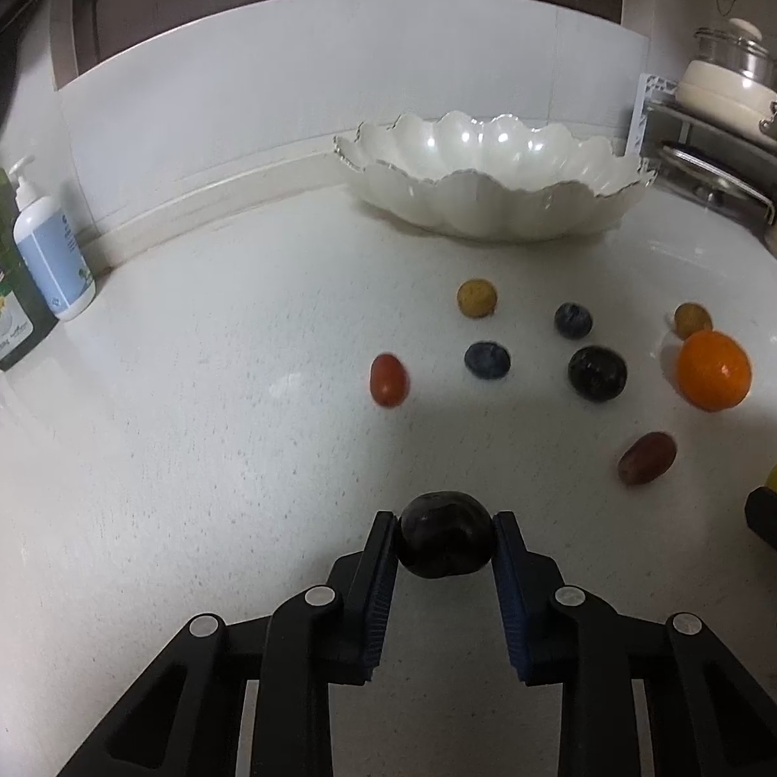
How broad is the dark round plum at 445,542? roughly 1.1 in
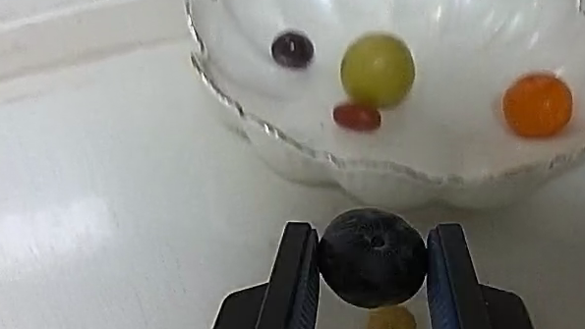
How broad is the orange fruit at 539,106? roughly 1.8 in
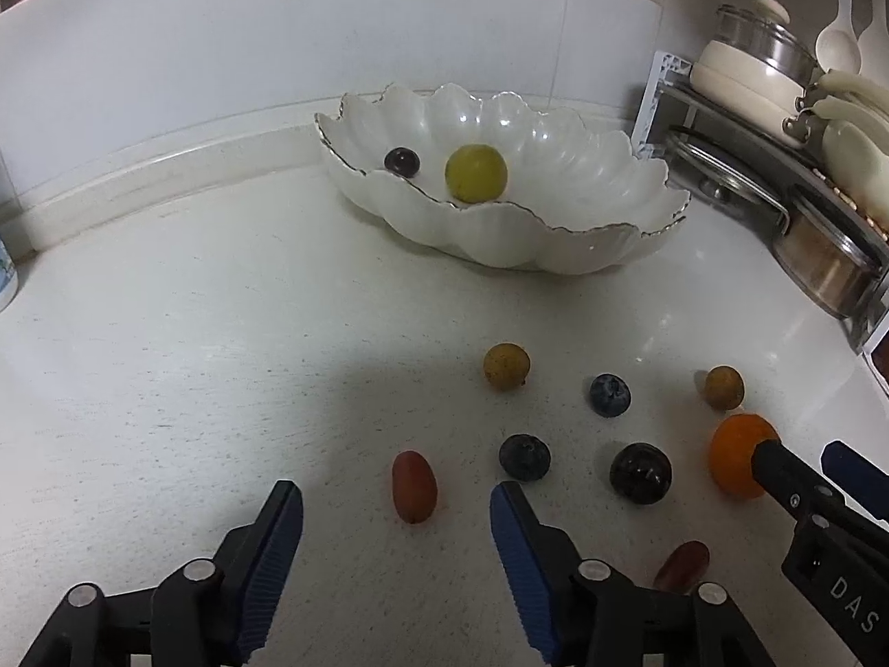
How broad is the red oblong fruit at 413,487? roughly 0.7 in
